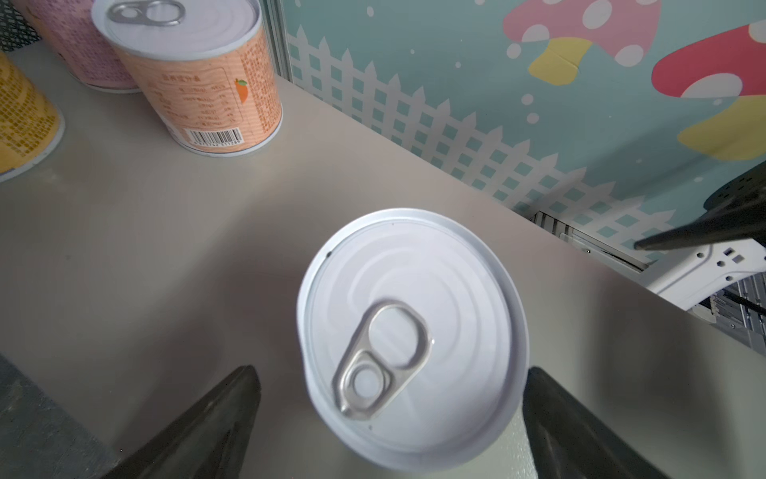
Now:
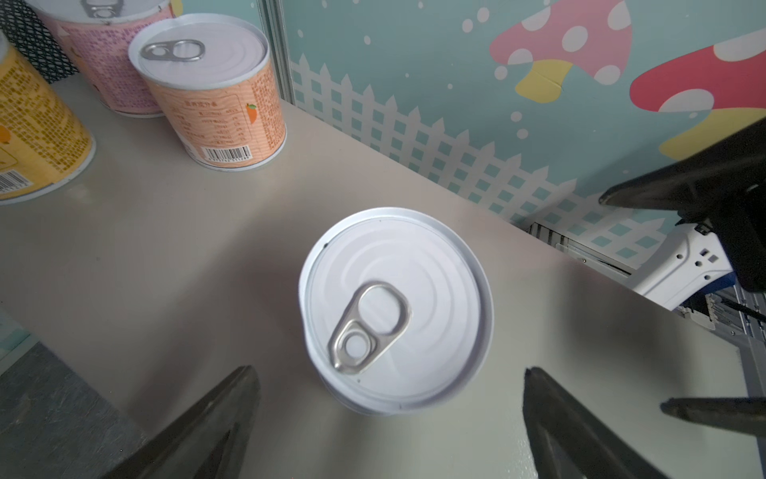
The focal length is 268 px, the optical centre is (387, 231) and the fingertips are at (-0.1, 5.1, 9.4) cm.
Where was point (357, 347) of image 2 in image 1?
[367, 384]
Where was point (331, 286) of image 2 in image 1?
[336, 306]
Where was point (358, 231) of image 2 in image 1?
[368, 236]
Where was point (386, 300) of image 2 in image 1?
[402, 324]
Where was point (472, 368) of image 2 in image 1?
[505, 409]
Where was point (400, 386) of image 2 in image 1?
[419, 433]
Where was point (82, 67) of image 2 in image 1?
[43, 31]
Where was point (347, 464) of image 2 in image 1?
out of view
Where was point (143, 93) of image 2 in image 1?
[117, 64]
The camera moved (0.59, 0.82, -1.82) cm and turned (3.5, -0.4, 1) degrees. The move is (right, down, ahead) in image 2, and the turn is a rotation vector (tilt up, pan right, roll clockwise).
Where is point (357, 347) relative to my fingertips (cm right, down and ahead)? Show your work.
Same point in image 1: (367, 384)
Lens distortion: small
Without the rotation = (367, 384) rotated by (-3.5, 0.4, -1) degrees = (371, 407)
Disparity in y = 407 - 347 = 60 px
Pixels from centre = 407 - 231 = 176 px
Depth = (focal length × move down - pixels from centre × move ahead) / disparity = (268 × 0.82 - 176 × (-1.82)) / 60 = (219.76 - (-320.32)) / 60 = 540.08 / 60 = 9.0 cm
Right of the camera ≈ -1.0 cm
Down from the camera ≈ 3.7 cm
Offset = (right, down, depth) - fingertips = (-1.0, 3.7, 9.0) - (-0.1, 5.1, 9.4) = (-0.9, -1.4, -0.4) cm
Between the fingers? maybe
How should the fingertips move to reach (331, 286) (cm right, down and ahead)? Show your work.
Same point in image 1: (336, 306)
Lens distortion: small
Without the rotation = (336, 306) rotated by (-3.5, 0.4, -1) degrees = (338, 325)
Disparity in y = 325 - 286 = 39 px
Pixels from centre = 325 - 231 = 94 px
Depth = (focal length × move down - pixels from centre × move ahead) / disparity = (268 × 0.82 - 94 × (-1.82)) / 39 = (219.76 - (-171.08)) / 39 = 390.84 / 39 = 10.0 cm
Right of the camera ≈ -2.1 cm
Down from the camera ≈ 1.9 cm
Offset = (right, down, depth) - fingertips = (-2.1, 1.9, 10.0) - (-0.1, 5.1, 9.4) = (-2.0, -3.2, 0.6) cm
Between the fingers? no
